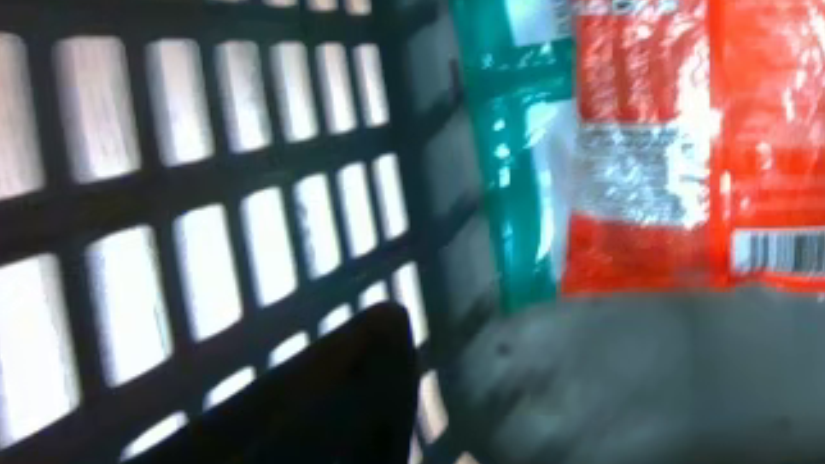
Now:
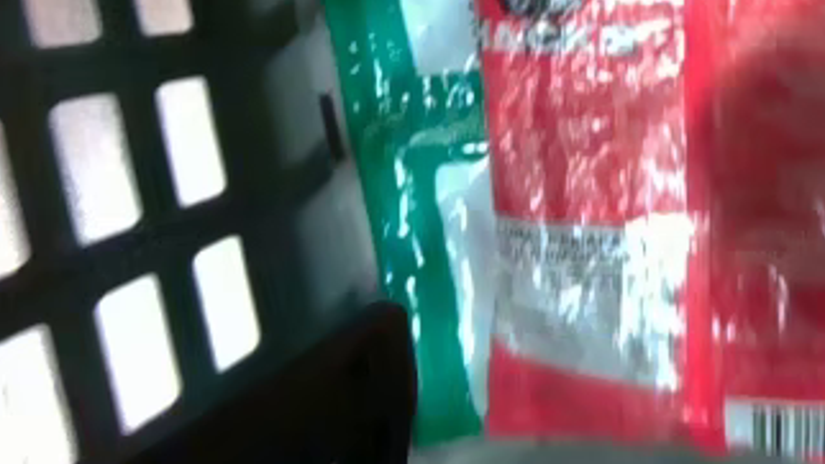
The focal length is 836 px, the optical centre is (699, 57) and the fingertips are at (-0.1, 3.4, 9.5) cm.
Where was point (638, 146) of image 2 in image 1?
[677, 71]
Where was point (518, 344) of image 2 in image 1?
[595, 210]
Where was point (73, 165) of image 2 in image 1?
[300, 85]
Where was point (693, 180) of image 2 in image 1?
[711, 89]
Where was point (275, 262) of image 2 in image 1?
[412, 177]
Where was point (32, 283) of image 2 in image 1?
[268, 159]
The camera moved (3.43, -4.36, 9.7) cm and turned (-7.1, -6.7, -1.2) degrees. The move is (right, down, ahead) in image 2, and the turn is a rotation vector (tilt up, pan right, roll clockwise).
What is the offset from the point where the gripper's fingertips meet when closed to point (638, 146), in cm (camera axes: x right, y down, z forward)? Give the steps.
Same point in image 1: (677, 71)
Lens distortion: small
Without the rotation = (677, 71) rotated by (7.1, 6.7, 1.2) degrees = (776, -33)
Parallax in y = -33 - 146 = -179 px
Pixels from centre = -33 - 57 = -90 px
Depth = (focal length × move down - pixels from centre × move ahead) / parallax = (836 × (-4.36) - (-90) × 9.7) / (-179) = (-3644.96 - (-873)) / (-179) = -2771.96 / (-179) = 15.5 cm
Right of the camera = (x - centre x) × depth / focal length = (638 - 699) × 15.5 / 836 = -1.1 cm
Down from the camera = (y - centre y) × depth / focal length = (146 - 57) × 15.5 / 836 = 1.7 cm
Offset = (right, down, depth) - fingertips = (-1.1, 1.7, 15.5) - (-0.1, 3.4, 9.5) = (-1.0, -1.7, 6.0) cm
Between the fingers? no
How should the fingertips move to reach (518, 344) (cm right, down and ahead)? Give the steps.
Same point in image 1: (595, 210)
Lens distortion: small
Without the rotation = (595, 210) rotated by (7.1, 6.7, 1.2) degrees = (692, 103)
Parallax in y = 103 - 344 = -241 px
Pixels from centre = 103 - 57 = 46 px
Depth = (focal length × move down - pixels from centre × move ahead) / parallax = (836 × (-4.36) - 46 × 9.7) / (-241) = (-3644.96 - 446.2) / (-241) = -4091.16 / (-241) = 17.0 cm
Right of the camera = (x - centre x) × depth / focal length = (518 - 699) × 17.0 / 836 = -3.7 cm
Down from the camera = (y - centre y) × depth / focal length = (344 - 57) × 17.0 / 836 = 5.8 cm
Offset = (right, down, depth) - fingertips = (-3.7, 5.8, 17.0) - (-0.1, 3.4, 9.5) = (-3.6, 2.4, 7.5) cm
Between the fingers? no
